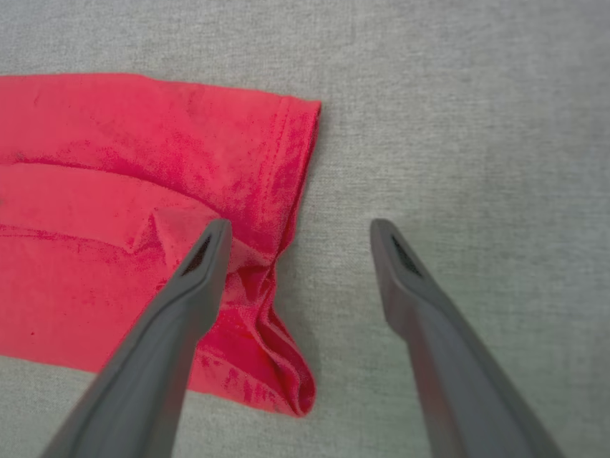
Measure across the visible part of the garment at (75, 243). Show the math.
Physical size ≈ 15.1 cm
Edge pixels: (60, 365), (98, 74)
Size in pixels = √((98 - 60)² + (365 - 74)²) = 293 px
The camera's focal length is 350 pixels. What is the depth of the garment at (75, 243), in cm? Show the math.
Depth = focal length · physical size / size in pixels = 350 · 15.1 / 293 = 18.0 cm
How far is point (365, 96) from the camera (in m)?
0.149
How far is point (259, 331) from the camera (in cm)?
14.1
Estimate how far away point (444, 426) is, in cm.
6.1
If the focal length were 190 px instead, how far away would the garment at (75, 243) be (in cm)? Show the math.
Depth = focal length · physical size / size in pixels = 190 · 15.1 / 293 = 9.8 cm
